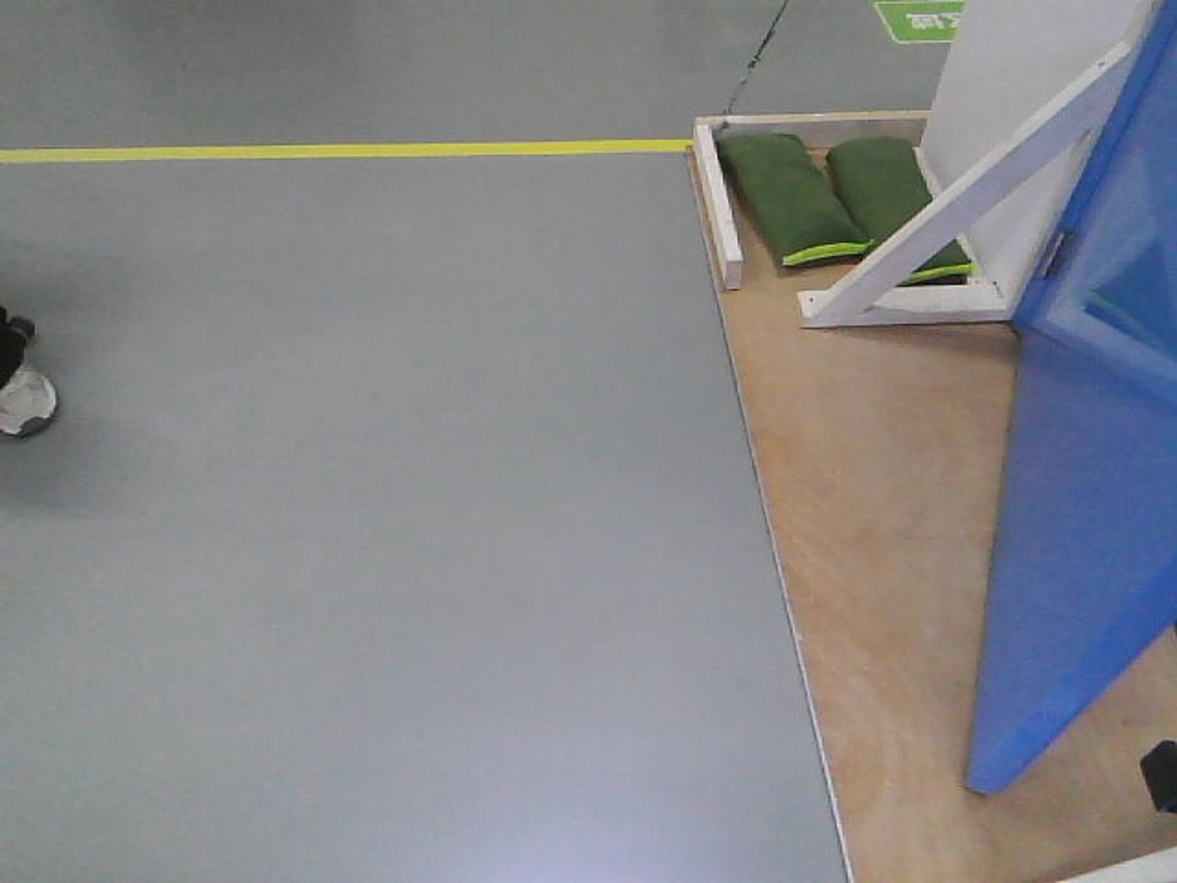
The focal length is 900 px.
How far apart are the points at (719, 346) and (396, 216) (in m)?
0.821
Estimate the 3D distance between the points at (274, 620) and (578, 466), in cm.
57.1
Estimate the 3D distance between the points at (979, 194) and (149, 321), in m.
1.683
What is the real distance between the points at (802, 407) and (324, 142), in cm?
144.2
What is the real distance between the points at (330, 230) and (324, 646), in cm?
105.5
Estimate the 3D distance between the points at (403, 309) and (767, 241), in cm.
80.0
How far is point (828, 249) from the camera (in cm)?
193.4
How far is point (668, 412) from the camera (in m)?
1.701
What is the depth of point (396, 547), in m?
1.520
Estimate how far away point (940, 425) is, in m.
1.692
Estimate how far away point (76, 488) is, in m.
1.615
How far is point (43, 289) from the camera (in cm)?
196.1
